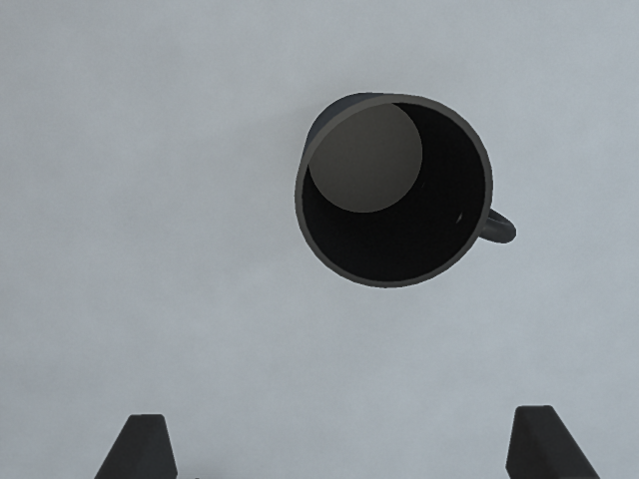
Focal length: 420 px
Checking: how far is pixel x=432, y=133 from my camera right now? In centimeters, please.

22.9 cm

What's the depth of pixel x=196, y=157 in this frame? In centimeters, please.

27.9 cm

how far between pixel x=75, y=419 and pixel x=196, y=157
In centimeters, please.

25.1 cm

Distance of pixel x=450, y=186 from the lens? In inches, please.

8.5 in

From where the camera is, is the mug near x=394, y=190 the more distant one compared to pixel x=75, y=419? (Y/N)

N

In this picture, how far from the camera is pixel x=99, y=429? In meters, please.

0.356 m

